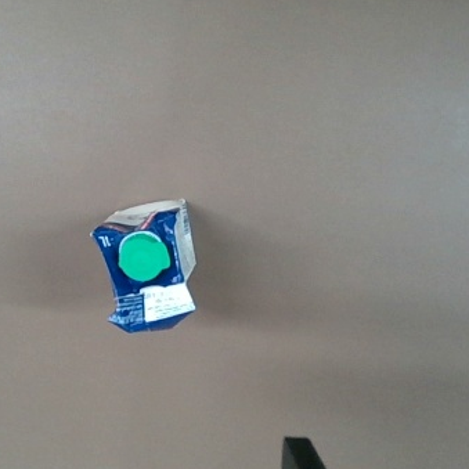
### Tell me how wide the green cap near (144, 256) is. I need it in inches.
1.3

